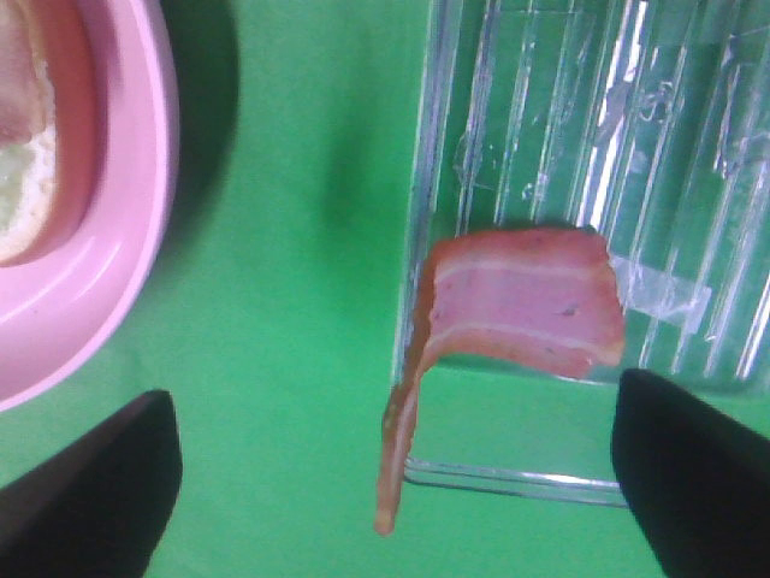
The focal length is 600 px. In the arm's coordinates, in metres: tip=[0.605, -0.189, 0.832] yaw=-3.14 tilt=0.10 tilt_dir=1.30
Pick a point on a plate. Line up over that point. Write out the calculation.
Plate: at (65, 300)
Spot straight below the gripper: (386, 424)
Offset right in the picture: about -0.104 m
Offset up in the picture: about -0.018 m, ignoring height (the point only appears above the landing spot because of the viewpoint)
Picture right, in the arm's axes = (cos(yaw), sin(yaw)) = (cos(-3.14), sin(-3.14)) = (-1.000, -0.002)
Picture up, in the arm's axes = (-sin(yaw), cos(yaw)) = (0.002, -1.000)
Move = offset right * picture right + offset up * picture up = -0.104 * (-1.000, -0.002) + (-0.018) * (0.002, -1.000) = (0.104, 0.018) m
Goal = tip + move = (0.605, -0.189) + (0.104, 0.018) = (0.709, -0.171) m
Distance to move = sqrt(0.104^2 + 0.018^2) = 0.106 m
Lined up to begin with (within 0.02 m)? 0.106 >= 0.02, so no
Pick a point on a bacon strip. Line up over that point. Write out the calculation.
Bacon strip: at (527, 298)
Spot straight below the gripper: (386, 424)
Offset right in the picture: about 0.044 m
Offset up in the picture: about -0.010 m, ignoring height (the point only appears above the landing spot because of the viewpoint)
Picture right, in the arm's axes = (cos(yaw), sin(yaw)) = (cos(-3.14), sin(-3.14)) = (-1.000, -0.002)
Picture up, in the arm's axes = (-sin(yaw), cos(yaw)) = (0.002, -1.000)
Move = offset right * picture right + offset up * picture up = 0.044 * (-1.000, -0.002) + (-0.010) * (0.002, -1.000) = (-0.044, 0.010) m
Goal = tip + move = (0.605, -0.189) + (-0.044, 0.010) = (0.561, -0.179) m
Distance to move = sqrt((-0.044)^2 + 0.010^2) = 0.045 m
Lined up to begin with (within 0.02 m)? 0.045 >= 0.02, so no
